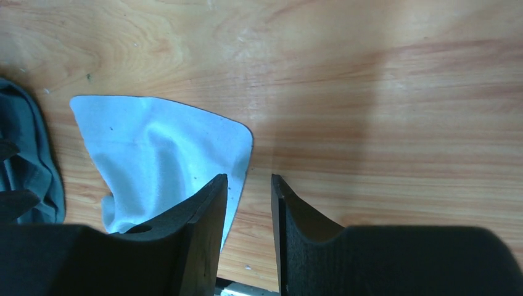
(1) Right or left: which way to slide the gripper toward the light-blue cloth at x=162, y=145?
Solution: left
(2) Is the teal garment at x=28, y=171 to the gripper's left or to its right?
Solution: left
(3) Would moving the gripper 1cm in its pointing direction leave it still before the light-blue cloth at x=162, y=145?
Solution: yes
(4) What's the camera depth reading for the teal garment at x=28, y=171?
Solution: 21.6cm
